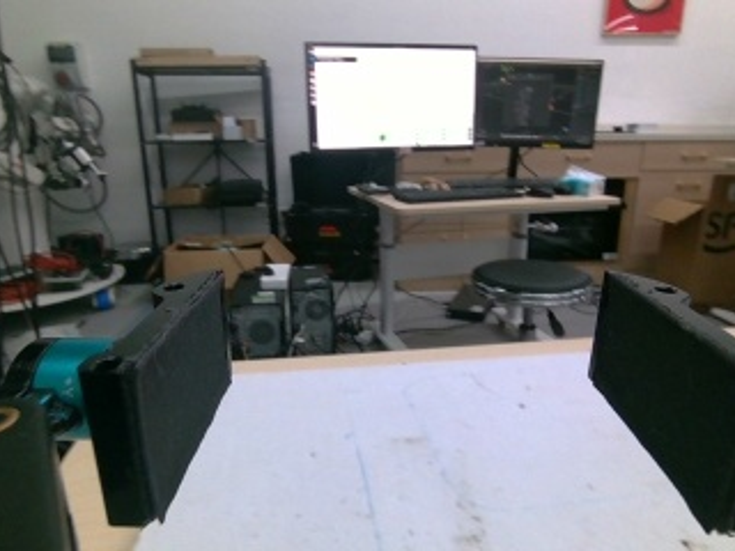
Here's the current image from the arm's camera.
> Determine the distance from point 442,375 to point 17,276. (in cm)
254 cm
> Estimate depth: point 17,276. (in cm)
233 cm
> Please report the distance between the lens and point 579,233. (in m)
2.79 m
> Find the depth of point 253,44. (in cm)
290 cm
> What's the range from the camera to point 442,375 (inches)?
18 in
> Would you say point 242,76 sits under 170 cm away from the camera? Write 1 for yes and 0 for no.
0
